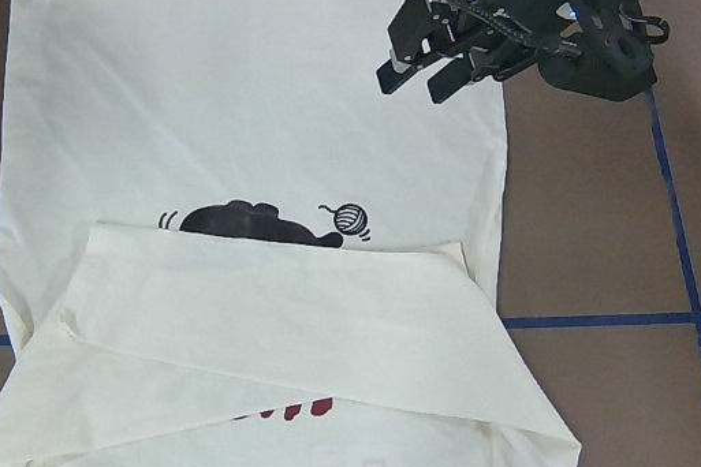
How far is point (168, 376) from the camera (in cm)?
80.8
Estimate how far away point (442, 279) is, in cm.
84.2
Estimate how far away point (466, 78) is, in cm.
72.1
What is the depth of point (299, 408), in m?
0.80
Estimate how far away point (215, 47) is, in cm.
95.5
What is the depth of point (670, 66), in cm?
97.3
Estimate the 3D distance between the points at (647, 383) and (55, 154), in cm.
57.8
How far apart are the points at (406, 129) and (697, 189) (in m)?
0.29
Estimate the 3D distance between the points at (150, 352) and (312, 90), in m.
0.30
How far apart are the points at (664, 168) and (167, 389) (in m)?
0.52
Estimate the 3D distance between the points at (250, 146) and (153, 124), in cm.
9.7
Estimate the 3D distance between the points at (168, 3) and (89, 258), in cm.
29.2
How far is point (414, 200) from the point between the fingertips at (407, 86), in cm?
17.8
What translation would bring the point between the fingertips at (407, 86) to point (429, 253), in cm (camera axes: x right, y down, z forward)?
3.1, 13.6, 12.3
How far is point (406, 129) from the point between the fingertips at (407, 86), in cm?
19.0
